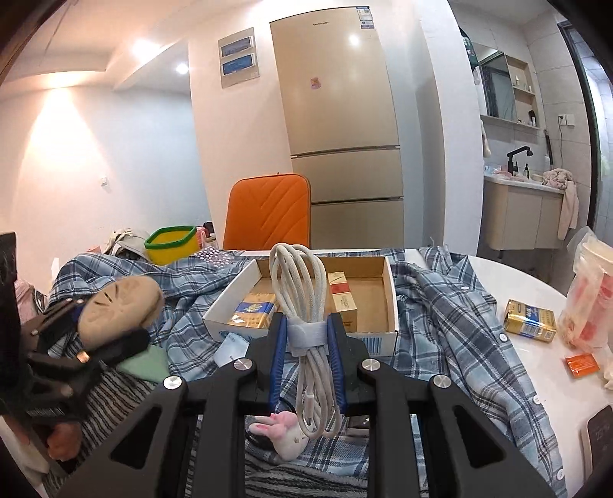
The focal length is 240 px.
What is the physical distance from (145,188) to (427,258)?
10.046ft

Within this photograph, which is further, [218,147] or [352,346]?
[218,147]

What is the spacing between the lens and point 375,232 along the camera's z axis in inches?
44.65

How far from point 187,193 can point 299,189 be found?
121.06 inches

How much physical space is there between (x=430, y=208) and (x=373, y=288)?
1247 mm

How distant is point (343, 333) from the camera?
10.0 centimetres

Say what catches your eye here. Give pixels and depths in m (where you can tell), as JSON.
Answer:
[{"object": "cardboard box", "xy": [377, 341], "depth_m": 0.226}, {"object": "coiled white cable", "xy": [303, 303]}]

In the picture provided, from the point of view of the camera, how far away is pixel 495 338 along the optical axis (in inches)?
7.44

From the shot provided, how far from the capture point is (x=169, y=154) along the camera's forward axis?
2.594 metres

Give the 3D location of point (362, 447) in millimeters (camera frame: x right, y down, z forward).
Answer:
(47, 159, 147)

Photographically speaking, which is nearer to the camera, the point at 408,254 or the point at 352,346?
the point at 352,346

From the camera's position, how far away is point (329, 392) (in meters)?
0.103

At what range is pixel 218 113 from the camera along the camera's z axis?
1489mm

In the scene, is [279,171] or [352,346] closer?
[352,346]

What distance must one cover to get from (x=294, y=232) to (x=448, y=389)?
1.809 ft

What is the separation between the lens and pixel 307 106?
93.7cm

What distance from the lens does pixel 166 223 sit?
273.7 centimetres

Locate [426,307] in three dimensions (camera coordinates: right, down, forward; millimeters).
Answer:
(165, 67, 291)
